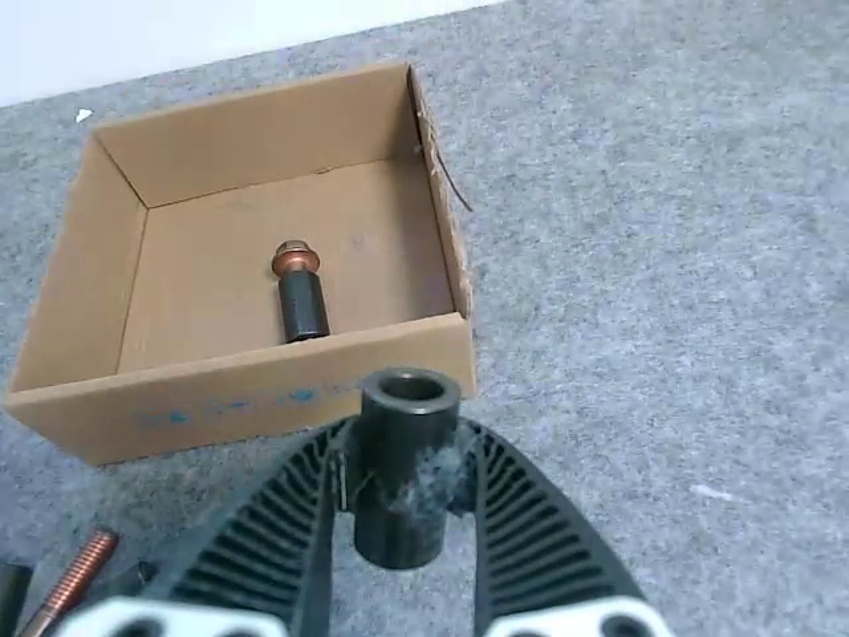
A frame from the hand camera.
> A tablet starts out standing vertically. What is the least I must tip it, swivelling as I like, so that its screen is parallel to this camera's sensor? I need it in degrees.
54°.
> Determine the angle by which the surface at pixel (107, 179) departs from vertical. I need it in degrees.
2°.
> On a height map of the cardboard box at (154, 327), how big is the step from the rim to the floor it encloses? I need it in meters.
0.049 m.
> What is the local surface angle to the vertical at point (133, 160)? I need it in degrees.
4°.
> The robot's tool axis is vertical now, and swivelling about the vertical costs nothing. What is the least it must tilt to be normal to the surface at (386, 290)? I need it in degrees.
1°.
